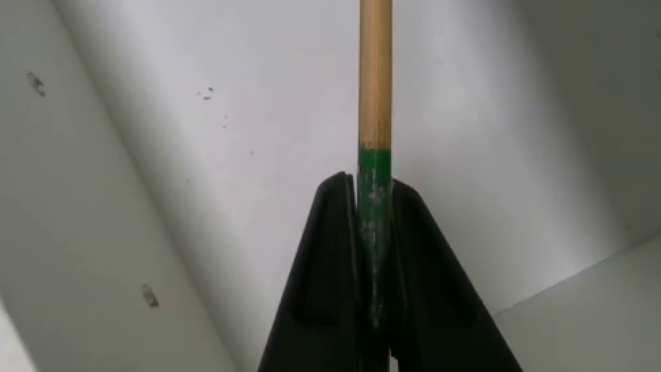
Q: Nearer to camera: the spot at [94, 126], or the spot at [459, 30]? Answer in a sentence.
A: Of the spot at [94, 126] and the spot at [459, 30], the lower depth value goes to the spot at [94, 126].
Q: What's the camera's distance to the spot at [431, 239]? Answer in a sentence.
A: The range from the camera to the spot at [431, 239] is 0.097 m.
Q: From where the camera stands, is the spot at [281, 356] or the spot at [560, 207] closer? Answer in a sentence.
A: When the spot at [281, 356] and the spot at [560, 207] are compared by distance to the camera, the closer is the spot at [281, 356].
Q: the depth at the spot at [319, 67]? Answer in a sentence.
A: From where the picture was taken, the spot at [319, 67] is about 0.256 m away.
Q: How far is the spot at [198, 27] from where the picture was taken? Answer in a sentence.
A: Along the camera's viewing axis, the spot at [198, 27] is 0.258 m out.
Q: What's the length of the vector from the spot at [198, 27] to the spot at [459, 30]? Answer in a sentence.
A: The Euclidean distance from the spot at [198, 27] to the spot at [459, 30] measures 0.151 m.
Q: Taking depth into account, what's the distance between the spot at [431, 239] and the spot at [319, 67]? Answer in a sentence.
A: The 3D distance between the spot at [431, 239] and the spot at [319, 67] comes to 0.179 m.
